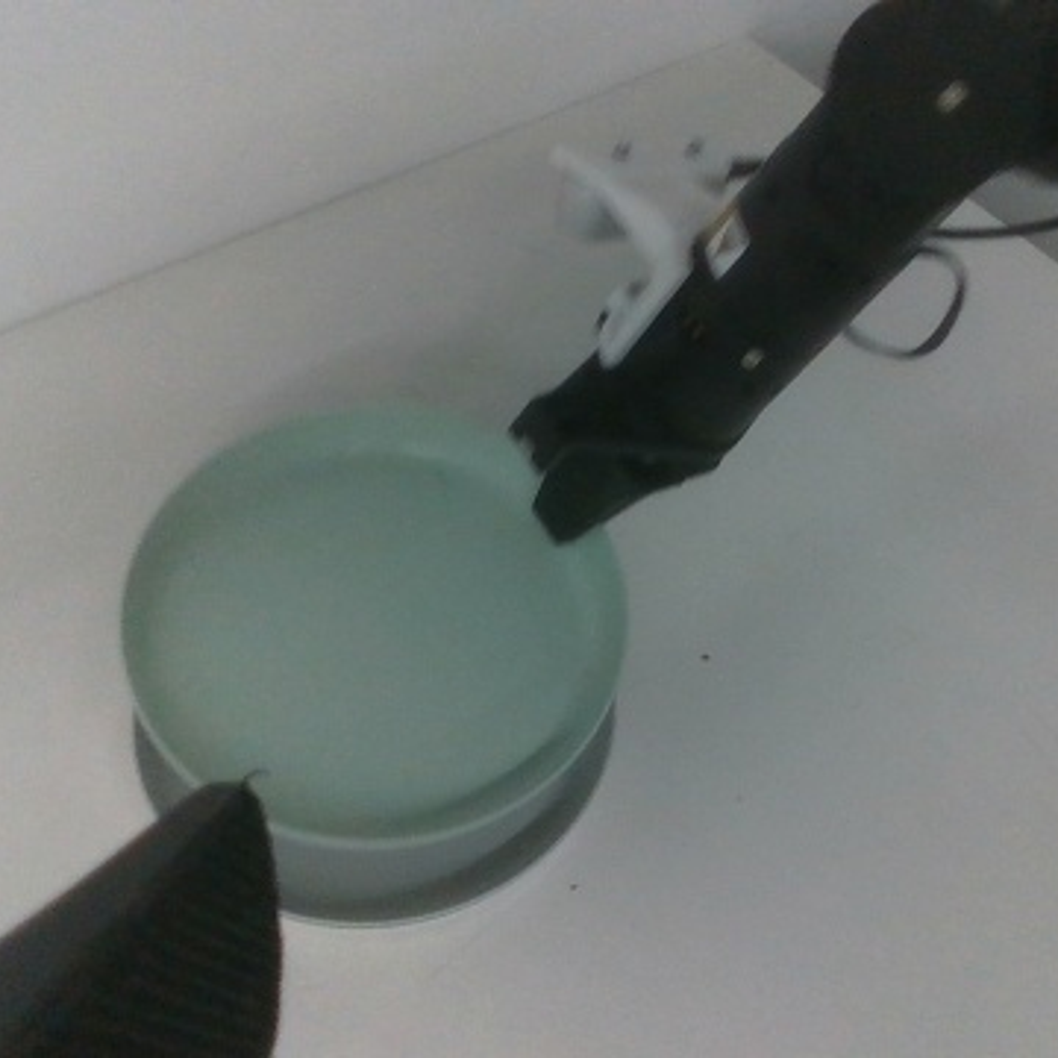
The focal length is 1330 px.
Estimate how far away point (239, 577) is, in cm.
50.0
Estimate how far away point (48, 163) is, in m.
0.60
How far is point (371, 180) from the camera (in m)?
0.75
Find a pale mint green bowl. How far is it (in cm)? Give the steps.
Location: (377, 636)
Edges: (374, 409), (374, 921)
Size in the image = 921 - 409 = 512 px
Physical size ≈ 19.8 cm
Depth = focal length * physical size / size in the image = 1330 * 19.8 / 512 = 51.4 cm
